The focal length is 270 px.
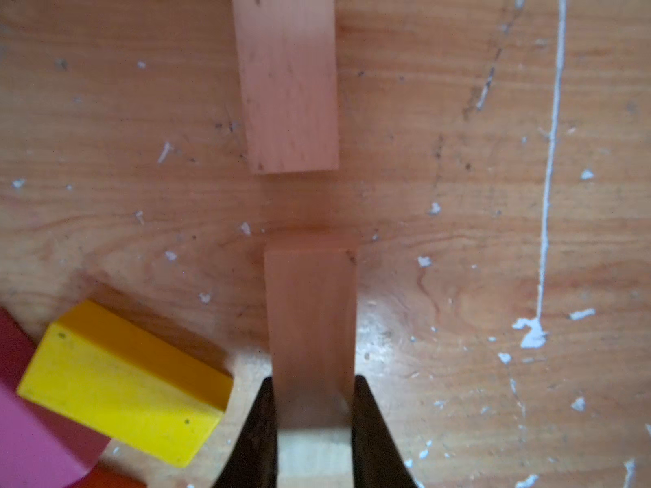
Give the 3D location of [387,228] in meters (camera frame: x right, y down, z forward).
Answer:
(0.021, -0.005, 0.095)

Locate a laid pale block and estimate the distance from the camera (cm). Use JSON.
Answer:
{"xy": [287, 84], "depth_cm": 6.9}

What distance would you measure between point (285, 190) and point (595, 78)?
105 mm

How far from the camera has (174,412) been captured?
9.2 centimetres

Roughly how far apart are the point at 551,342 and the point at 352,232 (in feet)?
0.31

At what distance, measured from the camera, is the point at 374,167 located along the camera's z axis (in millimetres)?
89

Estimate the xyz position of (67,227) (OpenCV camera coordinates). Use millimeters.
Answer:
(-83, -5, 85)

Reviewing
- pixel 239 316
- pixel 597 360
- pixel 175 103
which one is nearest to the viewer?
pixel 175 103

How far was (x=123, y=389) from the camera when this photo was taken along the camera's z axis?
8.8cm

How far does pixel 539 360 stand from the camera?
11.7 cm

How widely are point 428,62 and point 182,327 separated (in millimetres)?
116

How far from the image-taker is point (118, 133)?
8.0 centimetres

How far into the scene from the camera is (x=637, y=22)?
85mm

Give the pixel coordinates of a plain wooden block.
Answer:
(309, 303)

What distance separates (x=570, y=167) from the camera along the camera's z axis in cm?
9.5

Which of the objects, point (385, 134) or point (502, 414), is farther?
point (502, 414)

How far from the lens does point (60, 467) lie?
0.309 ft

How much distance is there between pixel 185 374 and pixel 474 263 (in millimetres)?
109

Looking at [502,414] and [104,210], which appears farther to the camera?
[502,414]
